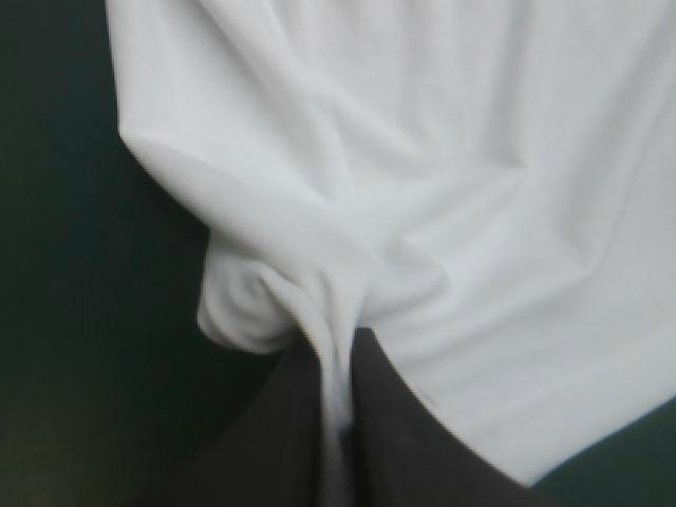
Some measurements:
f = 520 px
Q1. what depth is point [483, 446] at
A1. 0.163m

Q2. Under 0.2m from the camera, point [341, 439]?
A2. yes

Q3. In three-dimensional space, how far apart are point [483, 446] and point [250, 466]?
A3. 0.118m

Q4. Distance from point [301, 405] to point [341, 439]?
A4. 0.021m

